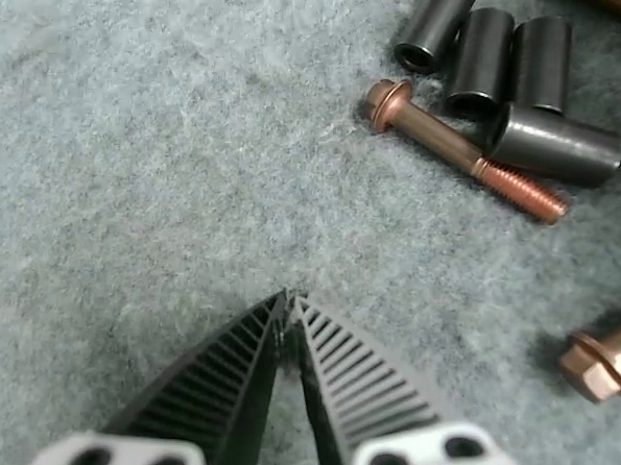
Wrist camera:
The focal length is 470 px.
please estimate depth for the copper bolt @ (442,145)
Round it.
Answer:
That's 6 inches.
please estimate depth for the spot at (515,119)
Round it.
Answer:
That's 5 inches.
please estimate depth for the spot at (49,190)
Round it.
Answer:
That's 8 inches.
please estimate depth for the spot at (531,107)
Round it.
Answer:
That's 6 inches.
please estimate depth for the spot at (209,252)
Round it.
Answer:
That's 7 inches.
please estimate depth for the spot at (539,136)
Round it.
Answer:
That's 5 inches.
